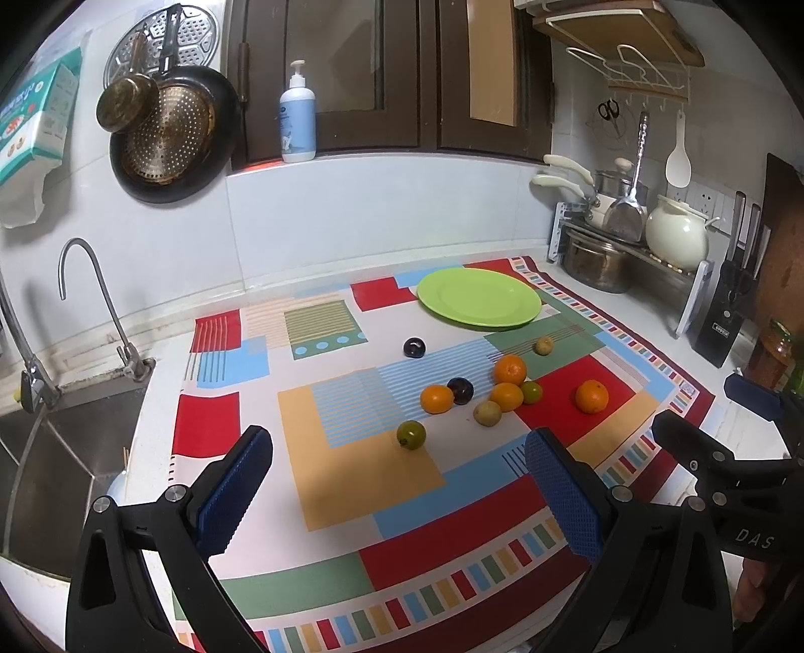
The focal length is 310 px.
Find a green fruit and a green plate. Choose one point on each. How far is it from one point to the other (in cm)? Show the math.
Green fruit: pixel (411, 434), depth ~ 27.7 cm
Green plate: pixel (467, 296), depth ~ 53.9 cm
Gap across the image ~ 20.0 cm
Depth gap = 53.9 - 27.7 = 26.2 cm
Total distance = sqrt(gap across the image**2 + depth gap**2) = sqrt(20.0**2 + 26.2**2) = 33.0 cm
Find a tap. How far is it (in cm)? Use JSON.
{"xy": [138, 370], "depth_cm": 36.8}
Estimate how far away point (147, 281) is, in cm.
40.0
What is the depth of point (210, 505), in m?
0.062
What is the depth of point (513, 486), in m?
0.246
